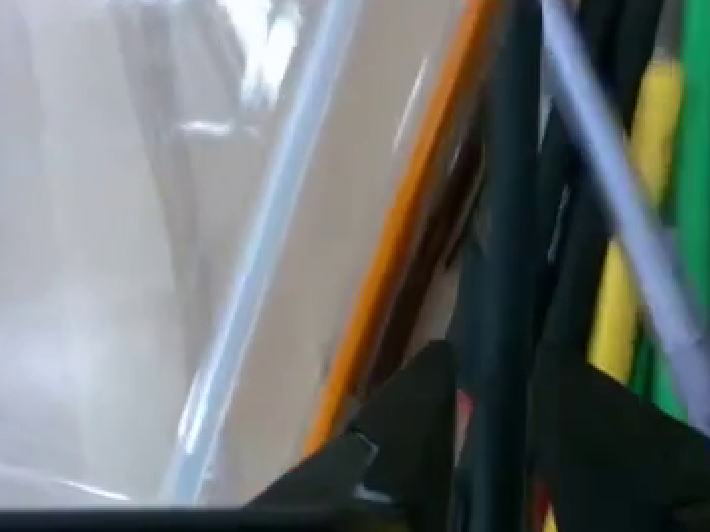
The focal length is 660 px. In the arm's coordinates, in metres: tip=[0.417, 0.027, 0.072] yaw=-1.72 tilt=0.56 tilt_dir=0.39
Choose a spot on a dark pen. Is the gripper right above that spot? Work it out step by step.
Dark pen: at (504, 249)
Going straight down, the gripper lands at: (555, 358)
Offset right in the picture ~ -0.007 m
Offset up in the picture ~ 0.026 m
Picture right, in the arm's axes = (cos(yaw), sin(yaw)) = (cos(-1.72), sin(-1.72)) = (-0.149, -0.989)
Picture up, in the arm's axes = (-sin(yaw), cos(yaw)) = (0.989, -0.149)
Move = offset right * picture right + offset up * picture up = -0.007 * (-0.149, -0.989) + 0.026 * (0.989, -0.149) = (0.027, 0.003) m
Target = tip + move = (0.417, 0.027) + (0.027, 0.003) = (0.444, 0.030) m
Length of the move = sqrt(0.027**2 + 0.003**2) = 0.027 m
Lined up (within 0.02 m)? 0.027 >= 0.02, so no
